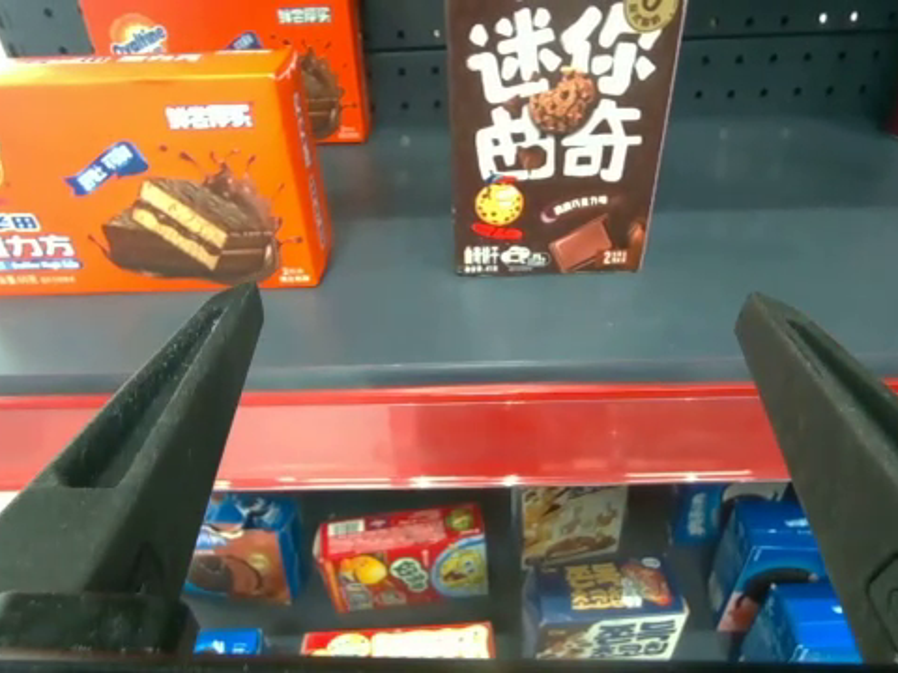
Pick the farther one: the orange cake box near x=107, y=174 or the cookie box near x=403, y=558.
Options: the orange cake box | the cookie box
the cookie box
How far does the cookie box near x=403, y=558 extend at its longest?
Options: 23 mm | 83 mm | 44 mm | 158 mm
158 mm
